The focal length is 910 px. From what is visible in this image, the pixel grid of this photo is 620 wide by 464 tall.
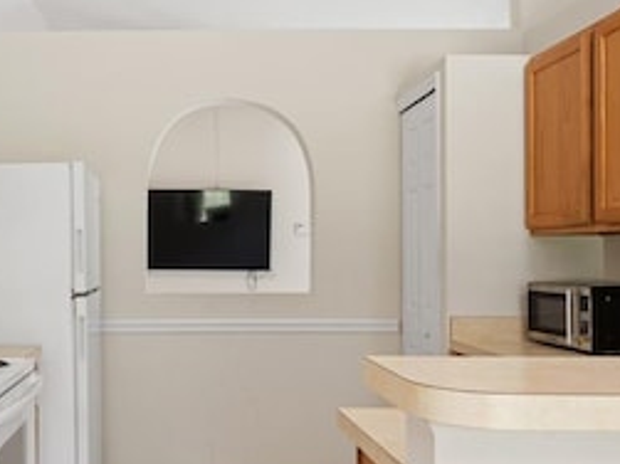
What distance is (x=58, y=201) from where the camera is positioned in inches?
136

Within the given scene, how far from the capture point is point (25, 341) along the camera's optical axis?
11.1 feet

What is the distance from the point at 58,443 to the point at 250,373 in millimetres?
1367

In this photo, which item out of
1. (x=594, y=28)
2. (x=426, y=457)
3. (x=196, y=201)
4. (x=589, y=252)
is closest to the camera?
(x=426, y=457)

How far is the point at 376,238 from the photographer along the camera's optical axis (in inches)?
186

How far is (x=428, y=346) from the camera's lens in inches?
165

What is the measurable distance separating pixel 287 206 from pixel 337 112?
8.17 feet

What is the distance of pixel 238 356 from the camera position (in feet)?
15.1

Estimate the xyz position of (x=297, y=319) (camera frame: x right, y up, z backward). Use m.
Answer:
(-0.07, -0.45, -4.66)

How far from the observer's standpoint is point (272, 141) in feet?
23.2

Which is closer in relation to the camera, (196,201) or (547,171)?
(547,171)

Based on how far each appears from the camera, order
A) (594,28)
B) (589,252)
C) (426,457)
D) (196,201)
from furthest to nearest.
(196,201), (589,252), (594,28), (426,457)

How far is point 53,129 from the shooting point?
4437mm

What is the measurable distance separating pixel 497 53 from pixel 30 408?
9.79ft

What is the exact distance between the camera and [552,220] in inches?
148

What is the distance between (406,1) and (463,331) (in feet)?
7.41

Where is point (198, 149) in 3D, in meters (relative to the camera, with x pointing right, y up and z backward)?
(-0.86, 0.63, -6.97)

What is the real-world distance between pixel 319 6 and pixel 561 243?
86.6 inches

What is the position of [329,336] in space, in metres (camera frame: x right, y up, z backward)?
(0.09, -0.54, -4.68)

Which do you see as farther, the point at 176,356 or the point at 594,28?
the point at 176,356

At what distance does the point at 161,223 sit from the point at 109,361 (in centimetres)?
199

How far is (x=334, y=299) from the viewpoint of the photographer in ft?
15.4

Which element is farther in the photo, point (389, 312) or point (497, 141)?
point (389, 312)
